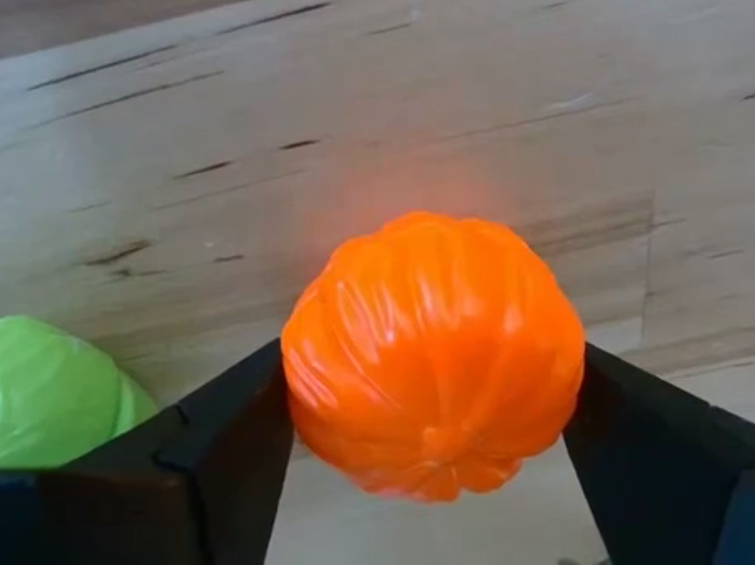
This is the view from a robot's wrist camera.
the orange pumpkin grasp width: 4.7 centimeters
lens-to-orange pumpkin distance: 7.7 centimeters
